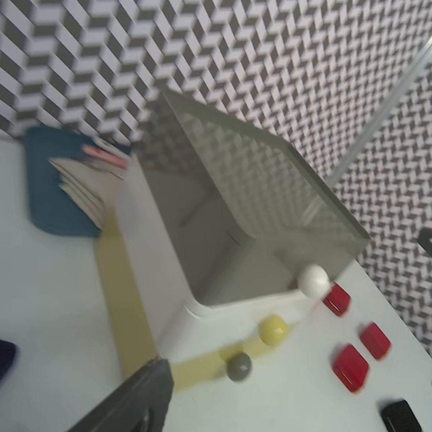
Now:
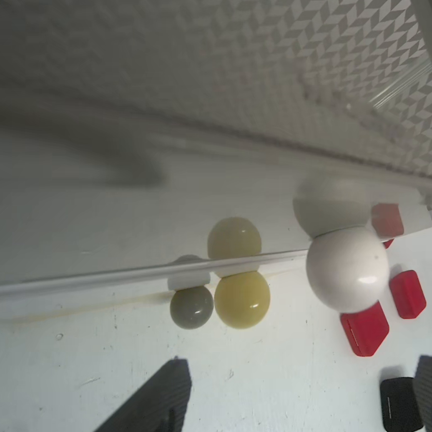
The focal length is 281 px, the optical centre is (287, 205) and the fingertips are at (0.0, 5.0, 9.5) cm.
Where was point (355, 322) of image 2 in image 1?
[342, 365]
